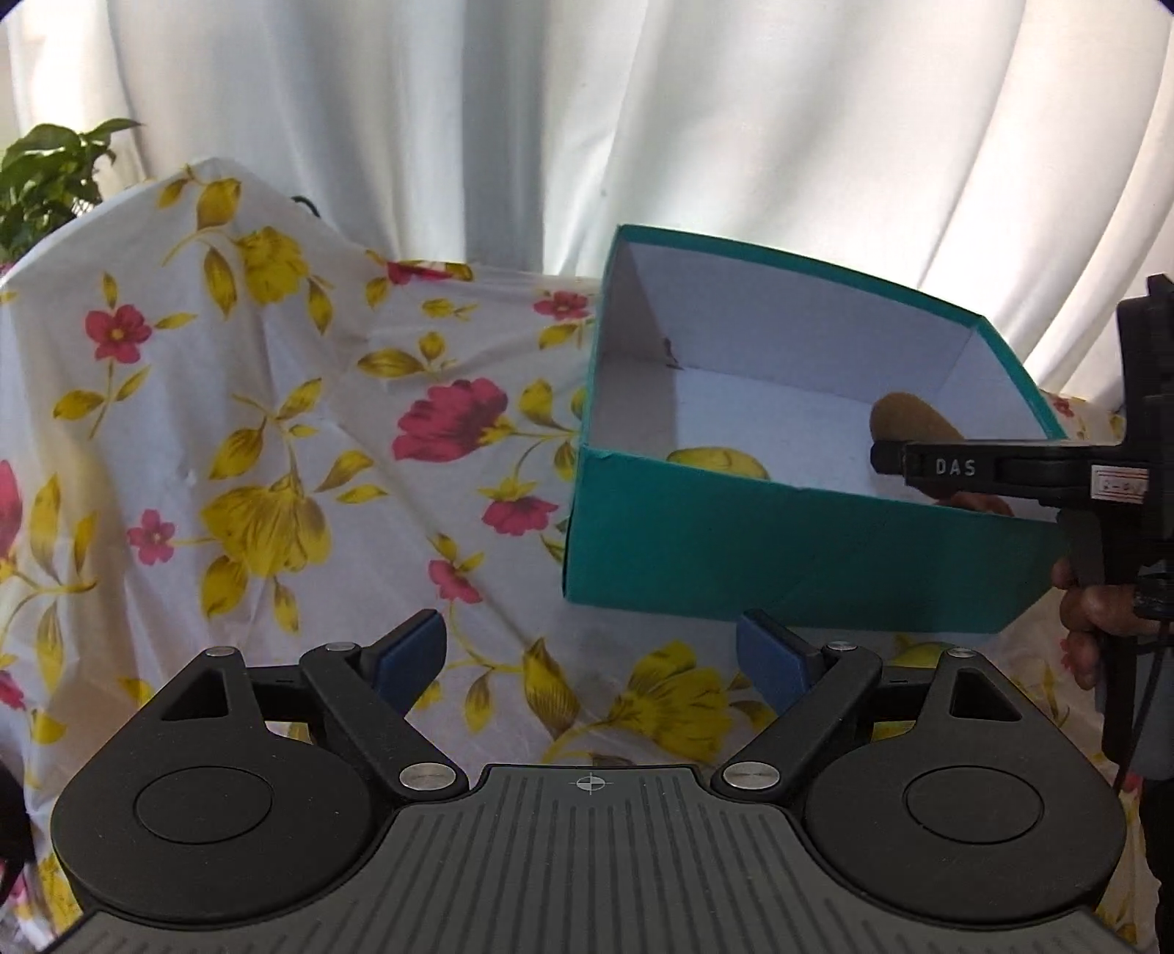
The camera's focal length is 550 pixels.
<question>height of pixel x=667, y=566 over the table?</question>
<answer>Its height is 45mm.</answer>
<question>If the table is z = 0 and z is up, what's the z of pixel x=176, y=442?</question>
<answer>It's 58mm up.</answer>
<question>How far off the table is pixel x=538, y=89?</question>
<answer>Its height is 174mm.</answer>
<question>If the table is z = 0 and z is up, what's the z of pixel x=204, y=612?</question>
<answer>Its height is 20mm.</answer>
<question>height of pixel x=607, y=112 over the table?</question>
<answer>It's 158mm up.</answer>
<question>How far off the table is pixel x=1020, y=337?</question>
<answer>Its height is 49mm.</answer>
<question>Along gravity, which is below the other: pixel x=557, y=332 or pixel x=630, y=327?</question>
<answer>Pixel x=557, y=332 is lower.</answer>
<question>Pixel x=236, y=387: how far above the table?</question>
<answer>It's 56mm up.</answer>
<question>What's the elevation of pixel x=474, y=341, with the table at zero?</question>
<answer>It's 0mm up.</answer>
